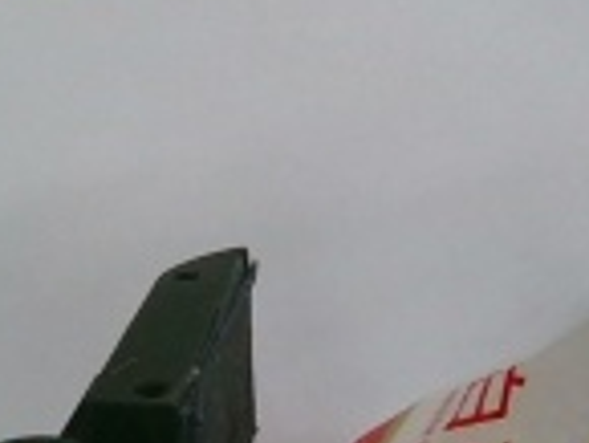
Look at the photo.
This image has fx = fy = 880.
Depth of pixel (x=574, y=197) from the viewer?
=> 41.5 centimeters
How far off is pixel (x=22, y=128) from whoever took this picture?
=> 32.7 centimeters
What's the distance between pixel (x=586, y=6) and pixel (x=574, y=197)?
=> 14.4 centimeters
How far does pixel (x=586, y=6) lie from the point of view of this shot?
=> 50.2 centimeters
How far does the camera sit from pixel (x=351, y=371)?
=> 32.0 centimeters
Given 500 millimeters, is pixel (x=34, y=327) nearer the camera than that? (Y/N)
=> Y
